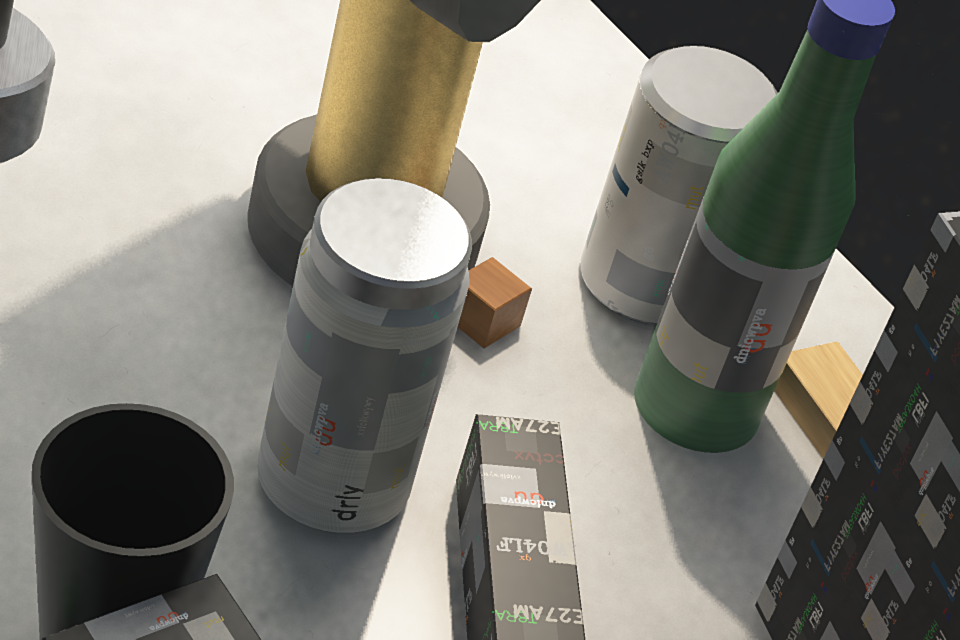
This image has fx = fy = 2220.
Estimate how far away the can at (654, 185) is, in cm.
105.0
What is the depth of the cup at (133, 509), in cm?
83.0
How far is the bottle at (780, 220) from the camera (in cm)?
92.9
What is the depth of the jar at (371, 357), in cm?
87.5
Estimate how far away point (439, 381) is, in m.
0.88
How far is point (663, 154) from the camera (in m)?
0.98
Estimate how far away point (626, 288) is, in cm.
103.8
